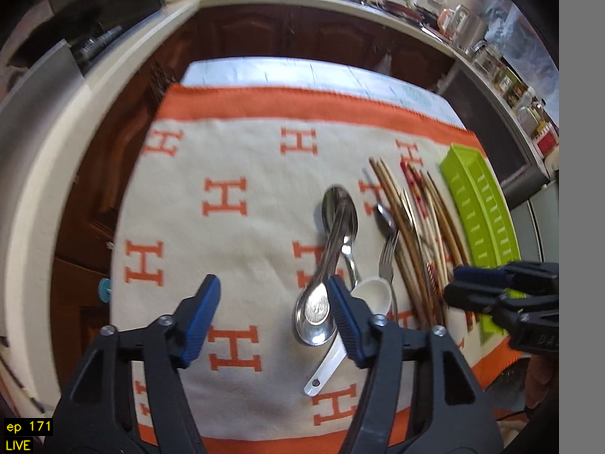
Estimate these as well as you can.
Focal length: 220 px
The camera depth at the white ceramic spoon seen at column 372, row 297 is 17.9 centimeters.
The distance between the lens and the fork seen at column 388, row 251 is 19.8 centimeters.
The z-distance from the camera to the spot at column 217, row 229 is 19.5 centimeters.
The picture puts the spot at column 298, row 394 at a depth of 14.2 centimeters.
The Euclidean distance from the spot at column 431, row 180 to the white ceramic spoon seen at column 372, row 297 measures 19.0 centimeters.
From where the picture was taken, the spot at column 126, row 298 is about 16.0 centimeters away.
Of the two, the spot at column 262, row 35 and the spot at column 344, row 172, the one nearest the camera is the spot at column 344, row 172.
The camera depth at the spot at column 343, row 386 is 14.6 centimeters.
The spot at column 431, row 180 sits 23.8 centimeters from the camera.
